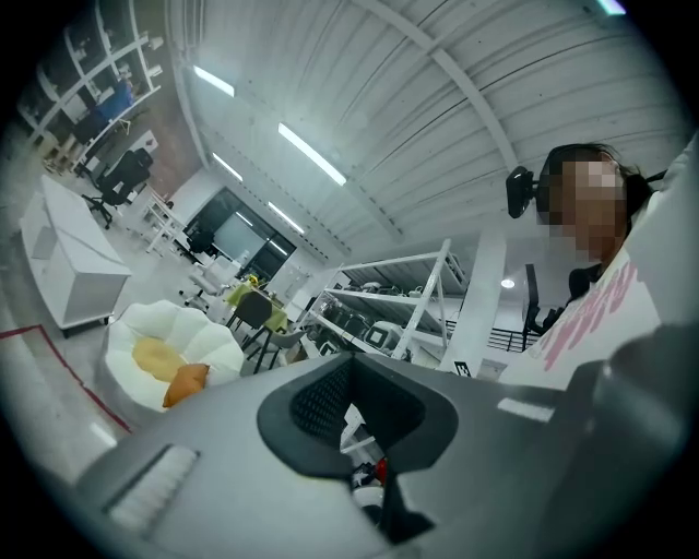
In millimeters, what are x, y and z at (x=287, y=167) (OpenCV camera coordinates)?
(-1266, -2166, 2829)

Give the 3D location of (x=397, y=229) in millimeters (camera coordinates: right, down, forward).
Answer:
(785, -801, 2741)

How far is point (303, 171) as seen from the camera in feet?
9.01

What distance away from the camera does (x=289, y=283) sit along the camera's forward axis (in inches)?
205.41

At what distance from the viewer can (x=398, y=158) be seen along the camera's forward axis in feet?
5.55

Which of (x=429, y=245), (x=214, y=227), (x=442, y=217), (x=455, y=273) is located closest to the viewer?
(x=455, y=273)

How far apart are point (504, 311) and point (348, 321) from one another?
287.8 centimetres

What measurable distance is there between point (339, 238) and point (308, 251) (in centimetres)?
173.2

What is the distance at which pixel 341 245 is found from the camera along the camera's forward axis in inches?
175.40

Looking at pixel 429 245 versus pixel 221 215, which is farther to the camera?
pixel 221 215

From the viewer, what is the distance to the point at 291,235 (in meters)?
5.46

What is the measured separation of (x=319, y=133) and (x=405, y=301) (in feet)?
7.98

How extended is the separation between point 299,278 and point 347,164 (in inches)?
157.79

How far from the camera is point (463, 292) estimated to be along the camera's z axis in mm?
1372

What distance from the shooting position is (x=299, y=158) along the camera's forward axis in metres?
2.47

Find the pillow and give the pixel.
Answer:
[187, 384]

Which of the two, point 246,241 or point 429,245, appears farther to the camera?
point 246,241

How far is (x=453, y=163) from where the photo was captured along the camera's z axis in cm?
137.4
